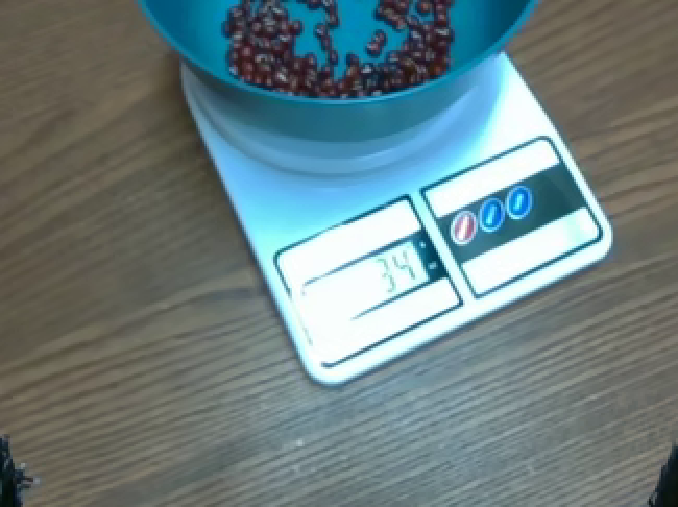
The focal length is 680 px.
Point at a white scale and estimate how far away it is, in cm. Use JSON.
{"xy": [414, 226], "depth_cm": 30.3}
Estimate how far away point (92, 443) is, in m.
0.290
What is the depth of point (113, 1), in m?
0.378
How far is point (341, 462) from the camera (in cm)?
28.6
